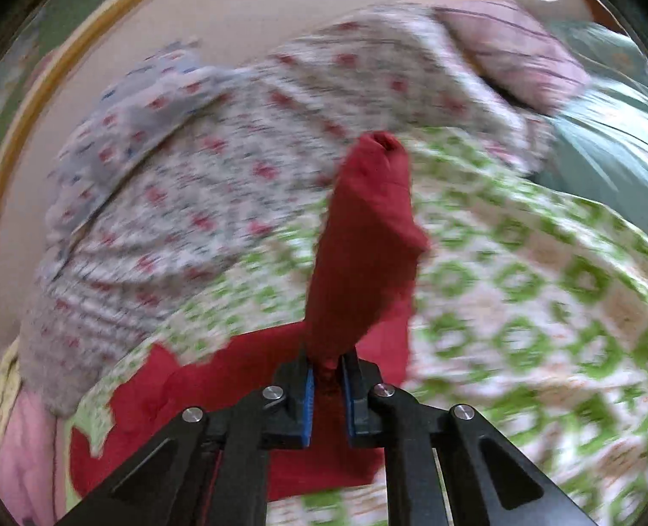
Query: What's the camera's distance to point (146, 168)?
Result: ~38.1 centimetres
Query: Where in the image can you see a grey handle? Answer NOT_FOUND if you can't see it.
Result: NOT_FOUND
Query: what is distance of point (452, 144) to the camera
Result: ~29.7 centimetres
